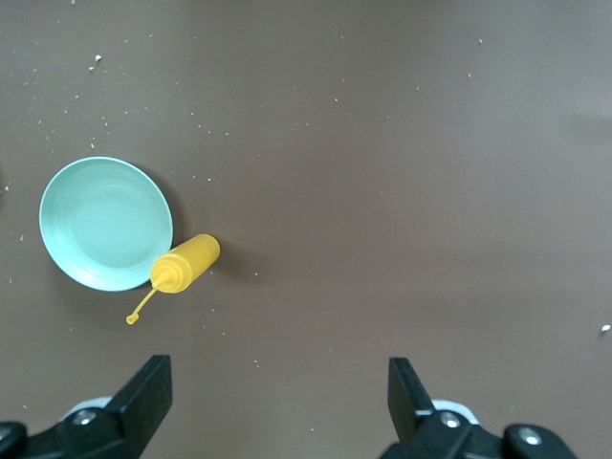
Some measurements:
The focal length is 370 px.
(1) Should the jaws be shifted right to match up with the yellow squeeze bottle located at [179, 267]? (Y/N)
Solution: N.
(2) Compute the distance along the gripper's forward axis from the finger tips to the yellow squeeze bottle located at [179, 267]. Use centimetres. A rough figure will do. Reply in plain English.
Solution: In the pointing direction, the distance still to close between the jaws and the yellow squeeze bottle located at [179, 267] is 25cm.
